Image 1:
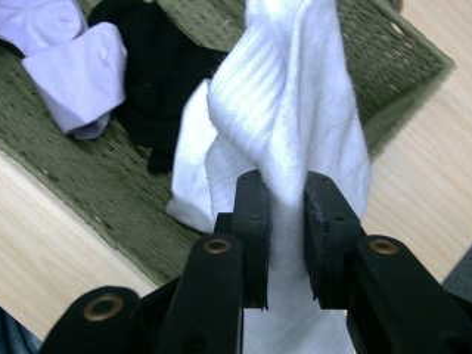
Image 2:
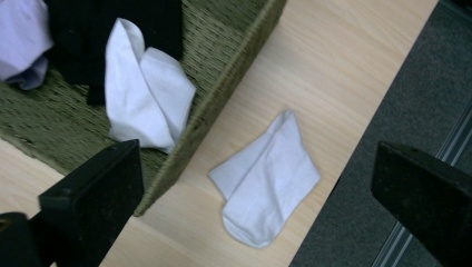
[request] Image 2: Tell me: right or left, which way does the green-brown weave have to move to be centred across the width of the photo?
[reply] Right
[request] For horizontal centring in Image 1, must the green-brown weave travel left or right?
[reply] Right
